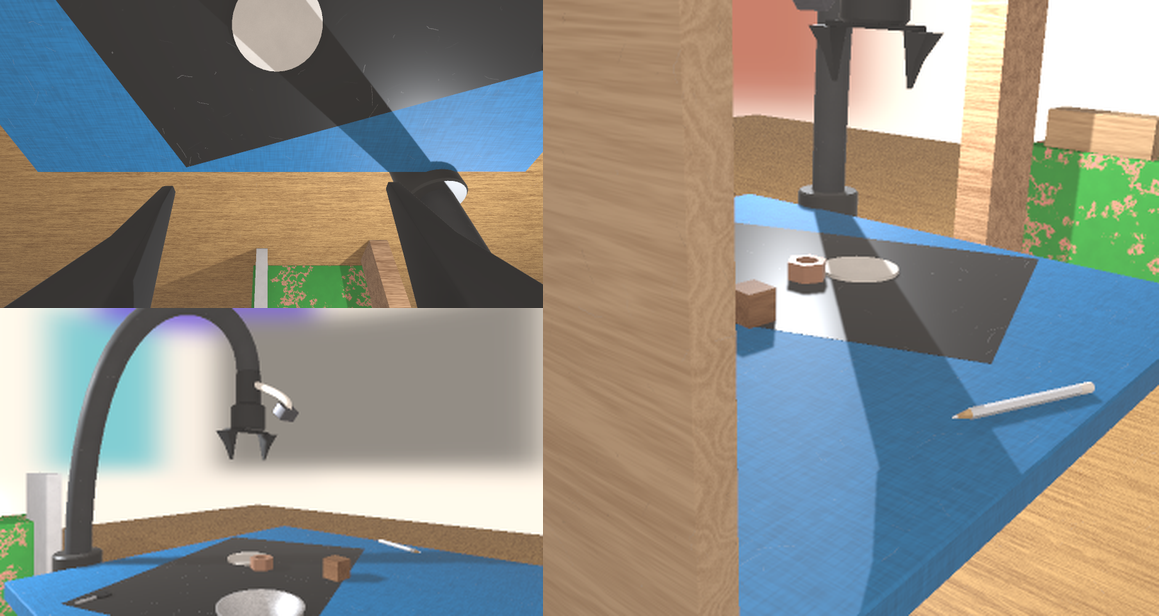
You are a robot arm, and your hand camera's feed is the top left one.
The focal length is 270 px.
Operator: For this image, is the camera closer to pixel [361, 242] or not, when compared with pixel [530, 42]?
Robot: No.
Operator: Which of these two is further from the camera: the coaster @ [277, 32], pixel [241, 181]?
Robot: pixel [241, 181]
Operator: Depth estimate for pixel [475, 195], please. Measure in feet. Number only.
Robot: 4.6
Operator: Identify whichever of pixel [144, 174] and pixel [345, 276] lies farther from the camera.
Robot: pixel [345, 276]
